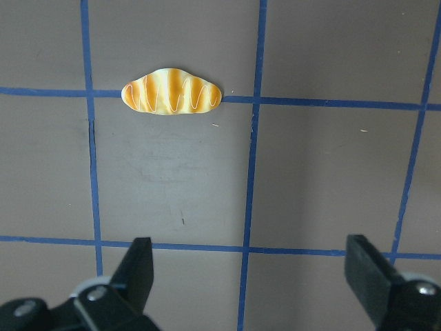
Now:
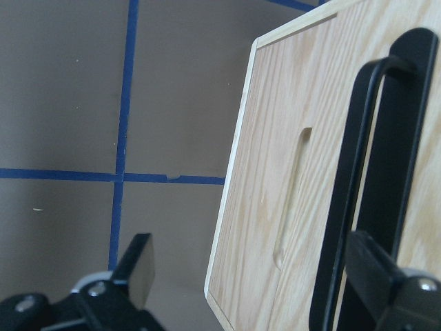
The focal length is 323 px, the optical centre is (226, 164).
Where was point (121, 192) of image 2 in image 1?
[422, 119]
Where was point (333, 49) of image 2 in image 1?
out of view
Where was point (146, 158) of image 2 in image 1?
out of view
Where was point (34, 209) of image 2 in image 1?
[360, 130]
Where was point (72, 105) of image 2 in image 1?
[395, 50]
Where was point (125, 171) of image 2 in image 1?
[428, 102]
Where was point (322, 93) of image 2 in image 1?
out of view
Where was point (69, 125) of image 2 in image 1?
[391, 66]
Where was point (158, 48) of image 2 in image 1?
out of view
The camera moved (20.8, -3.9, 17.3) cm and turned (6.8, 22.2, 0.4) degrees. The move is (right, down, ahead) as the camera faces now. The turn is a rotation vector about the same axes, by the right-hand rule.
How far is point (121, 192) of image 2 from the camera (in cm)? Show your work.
In image 1: (422, 119)
Lens distortion: small
With the camera's turn undone = (422, 119) rotated by (-6.8, -22.2, -0.4) degrees = (276, 161)
Shift in x = 276 - 121 = 155 px
Pixels from centre = 276 - 226 = 50 px
Depth = (focal length * move right - pixels from centre * move ahead) / shift = (323 * 20.8 - 50 * 17.3) / 155 = (6718.4 - 865) / 155 = 5853.4 / 155 = 37.8 cm
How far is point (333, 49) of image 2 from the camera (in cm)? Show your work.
In image 1: out of view, so can't triangulate
Depth by eye ≈ 25.3 cm
